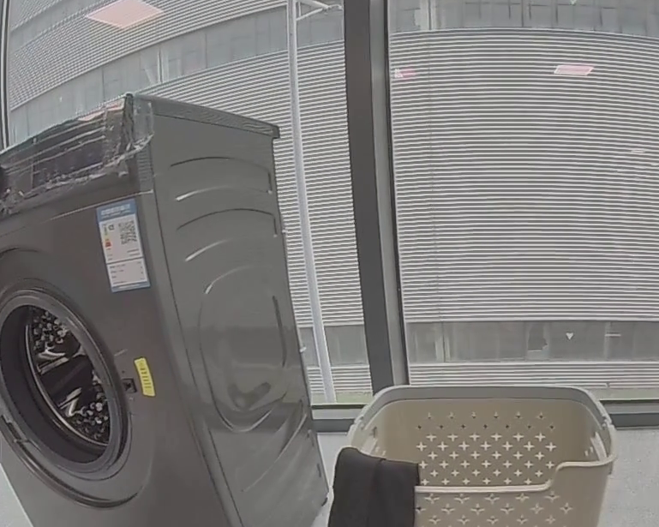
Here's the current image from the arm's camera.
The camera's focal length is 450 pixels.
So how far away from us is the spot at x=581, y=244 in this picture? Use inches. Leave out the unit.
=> 44.3
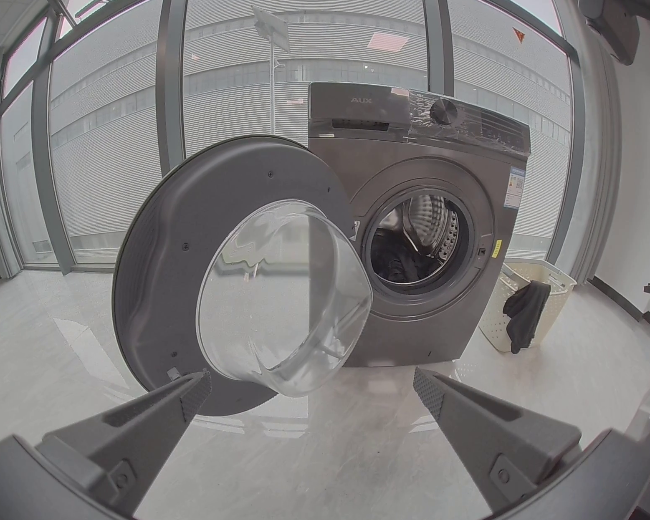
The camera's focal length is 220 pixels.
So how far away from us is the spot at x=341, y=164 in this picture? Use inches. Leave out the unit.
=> 17.6
